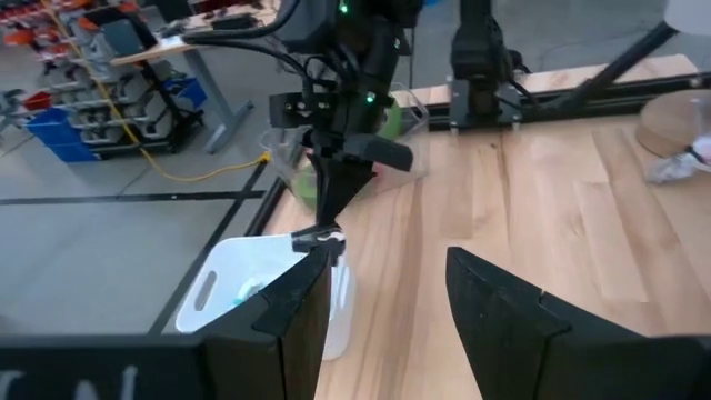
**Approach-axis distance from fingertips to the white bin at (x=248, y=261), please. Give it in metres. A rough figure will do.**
0.35 m forward.

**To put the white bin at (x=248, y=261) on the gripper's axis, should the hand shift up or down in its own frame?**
Down.

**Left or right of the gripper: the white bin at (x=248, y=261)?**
Left.

